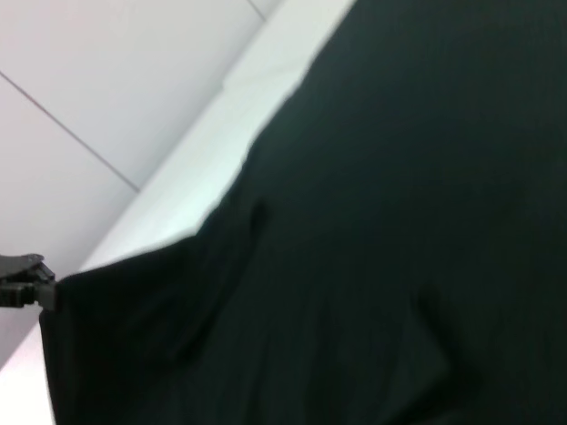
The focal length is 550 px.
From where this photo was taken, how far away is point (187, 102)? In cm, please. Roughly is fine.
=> 101 cm.
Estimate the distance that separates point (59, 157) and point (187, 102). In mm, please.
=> 241 mm.
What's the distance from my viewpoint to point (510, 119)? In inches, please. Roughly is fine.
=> 15 in.
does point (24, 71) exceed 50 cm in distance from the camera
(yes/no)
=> Yes.
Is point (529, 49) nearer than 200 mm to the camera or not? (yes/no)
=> No.
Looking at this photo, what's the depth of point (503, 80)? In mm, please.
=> 403 mm.
